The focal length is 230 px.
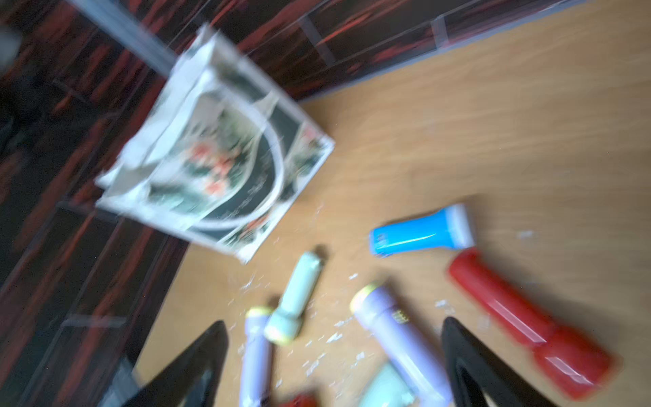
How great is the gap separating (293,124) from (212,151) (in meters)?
0.14

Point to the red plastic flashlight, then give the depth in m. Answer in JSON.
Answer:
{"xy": [521, 317], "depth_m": 0.193}

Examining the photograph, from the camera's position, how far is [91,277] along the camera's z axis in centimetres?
55.2

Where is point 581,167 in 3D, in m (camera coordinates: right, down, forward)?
(0.265, -0.034, 0.236)

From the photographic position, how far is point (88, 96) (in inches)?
21.00

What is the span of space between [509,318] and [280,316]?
259mm

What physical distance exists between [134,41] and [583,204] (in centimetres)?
90.9

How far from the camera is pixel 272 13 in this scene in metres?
0.46

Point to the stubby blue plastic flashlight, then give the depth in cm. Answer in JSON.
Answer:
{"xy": [415, 236], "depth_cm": 27.1}

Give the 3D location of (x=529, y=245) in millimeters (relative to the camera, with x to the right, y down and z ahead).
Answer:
(210, 41, 234)

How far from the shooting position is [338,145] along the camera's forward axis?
46.3 cm

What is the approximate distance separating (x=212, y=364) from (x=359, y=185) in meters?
0.33

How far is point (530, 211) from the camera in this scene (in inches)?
9.66

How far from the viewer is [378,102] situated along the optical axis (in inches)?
17.68

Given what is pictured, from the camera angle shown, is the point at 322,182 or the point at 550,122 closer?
the point at 550,122

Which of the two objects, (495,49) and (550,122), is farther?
(495,49)

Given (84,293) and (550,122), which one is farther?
(84,293)

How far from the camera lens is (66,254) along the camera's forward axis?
52.1cm

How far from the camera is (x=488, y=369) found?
70mm
